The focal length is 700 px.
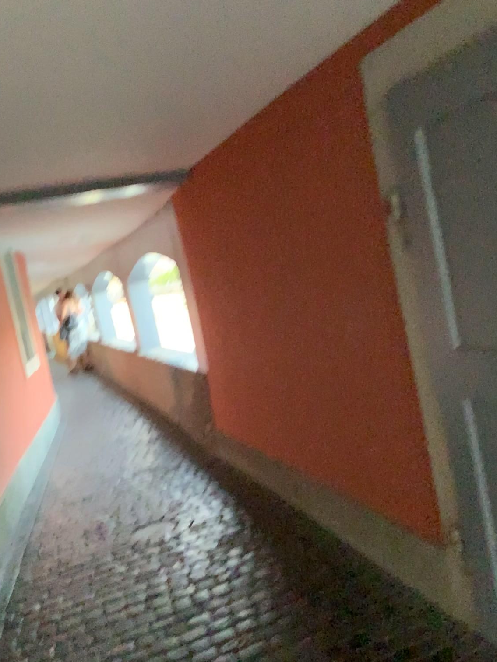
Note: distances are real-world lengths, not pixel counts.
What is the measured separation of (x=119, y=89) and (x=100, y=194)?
80.7 inches

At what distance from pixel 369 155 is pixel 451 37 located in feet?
1.83

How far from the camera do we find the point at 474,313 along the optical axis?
6.71ft

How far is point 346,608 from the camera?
9.09 ft

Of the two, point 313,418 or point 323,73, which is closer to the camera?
point 323,73

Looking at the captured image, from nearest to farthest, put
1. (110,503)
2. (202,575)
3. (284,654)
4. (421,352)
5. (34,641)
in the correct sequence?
(421,352)
(284,654)
(34,641)
(202,575)
(110,503)

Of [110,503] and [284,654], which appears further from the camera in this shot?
[110,503]

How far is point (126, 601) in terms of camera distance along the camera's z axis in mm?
3192

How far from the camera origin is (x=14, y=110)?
2.39 m

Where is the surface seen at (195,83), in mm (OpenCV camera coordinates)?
(-191, -893, 2506)

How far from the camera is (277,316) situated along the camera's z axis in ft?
11.6

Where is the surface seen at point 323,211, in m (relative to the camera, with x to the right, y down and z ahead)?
(0.31, -0.49, 2.85)

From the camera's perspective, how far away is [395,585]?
2.86 meters

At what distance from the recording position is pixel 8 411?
16.1 feet

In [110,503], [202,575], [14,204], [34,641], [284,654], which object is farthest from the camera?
[110,503]

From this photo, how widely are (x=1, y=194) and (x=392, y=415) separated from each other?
2.50 m

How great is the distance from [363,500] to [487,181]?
1.69 metres

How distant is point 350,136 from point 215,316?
228cm

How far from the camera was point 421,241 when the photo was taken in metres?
2.21

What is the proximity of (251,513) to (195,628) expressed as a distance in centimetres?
115

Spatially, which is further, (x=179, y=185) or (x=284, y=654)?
(x=179, y=185)

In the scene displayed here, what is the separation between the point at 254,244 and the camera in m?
3.65

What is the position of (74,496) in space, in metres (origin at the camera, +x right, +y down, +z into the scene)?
(-1.20, 1.14, 4.86)
